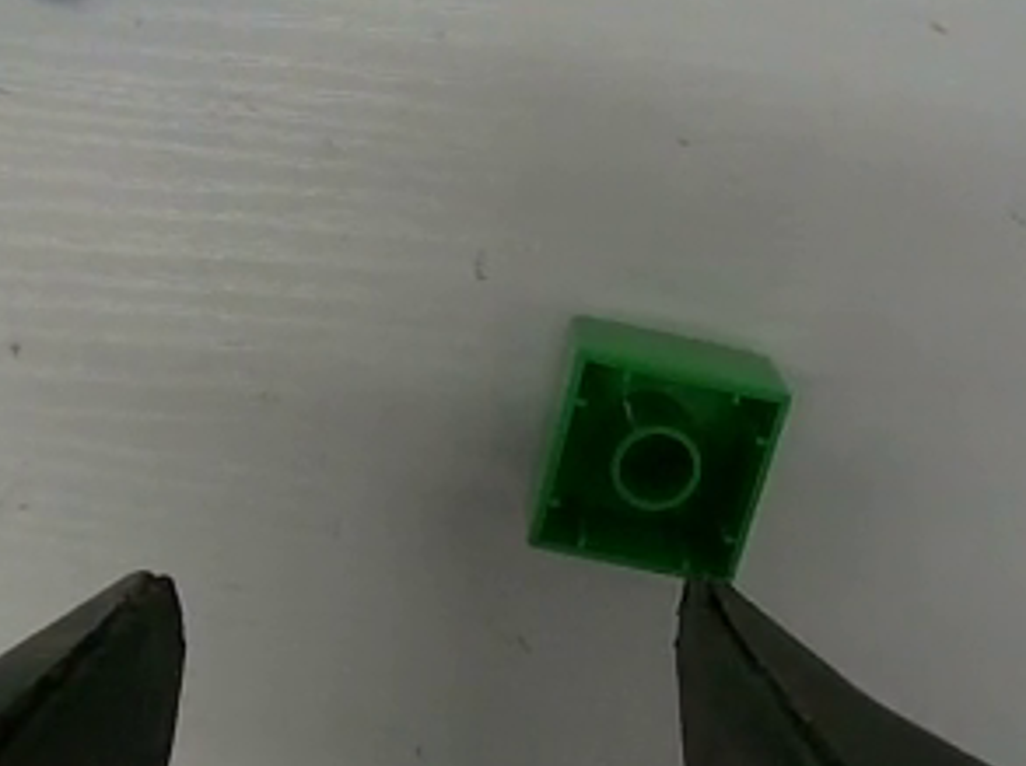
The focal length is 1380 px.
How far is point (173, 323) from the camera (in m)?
0.217
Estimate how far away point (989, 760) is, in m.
0.244
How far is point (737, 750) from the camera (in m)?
0.114
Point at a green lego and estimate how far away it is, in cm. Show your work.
Position in the image: (667, 431)
Endpoints: (553, 429), (765, 475)
Size in pixels = √((765 - 553)² + (475 - 429)²) = 217 px
True size ≈ 3.2 cm
Depth = focal length × true size / size in pixels = 1380 × 3.2 / 217 = 20.4 cm
